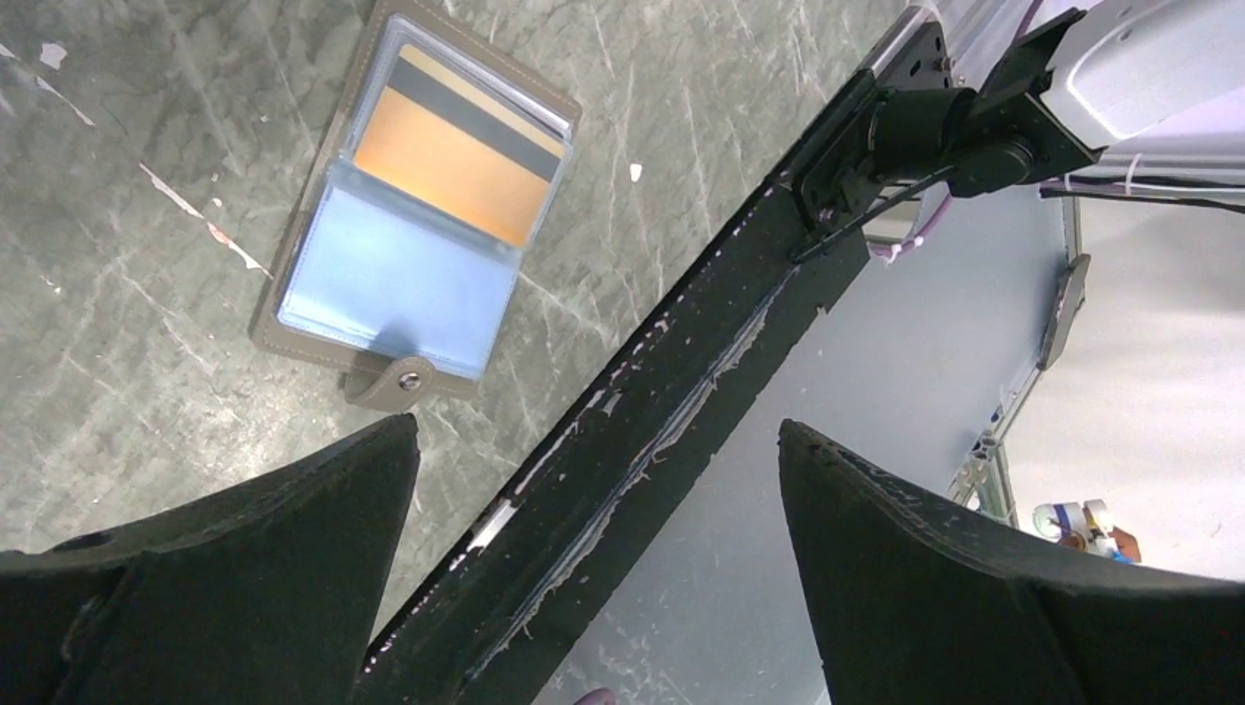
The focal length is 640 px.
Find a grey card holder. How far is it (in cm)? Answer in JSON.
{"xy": [442, 157], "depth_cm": 27.5}
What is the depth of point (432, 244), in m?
0.282
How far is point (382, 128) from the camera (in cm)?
25.9
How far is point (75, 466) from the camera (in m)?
0.231
